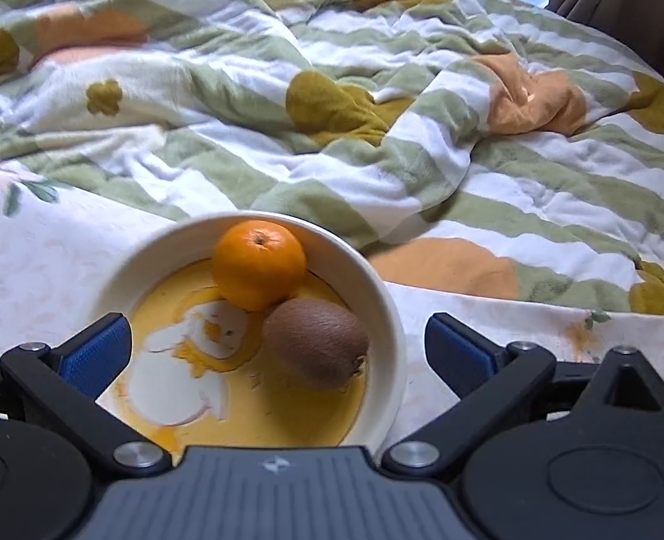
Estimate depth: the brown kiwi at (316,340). 25.6 centimetres
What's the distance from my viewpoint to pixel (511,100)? 68.1 centimetres
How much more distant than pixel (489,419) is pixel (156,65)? 57.3 centimetres
